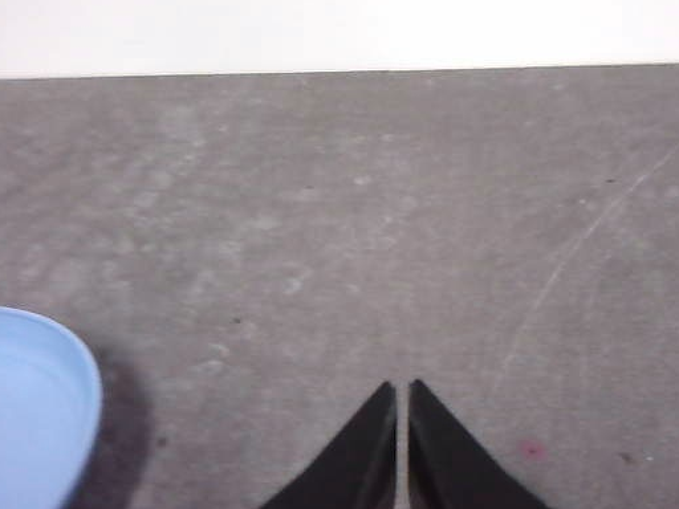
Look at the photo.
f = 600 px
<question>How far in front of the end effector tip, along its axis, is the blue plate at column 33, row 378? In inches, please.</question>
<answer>5.5 inches ahead.</answer>
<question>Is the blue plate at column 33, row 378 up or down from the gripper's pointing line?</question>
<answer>Move the gripper down.</answer>
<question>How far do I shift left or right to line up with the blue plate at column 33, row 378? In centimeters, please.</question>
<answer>From here, 17.2 centimeters to the left.</answer>
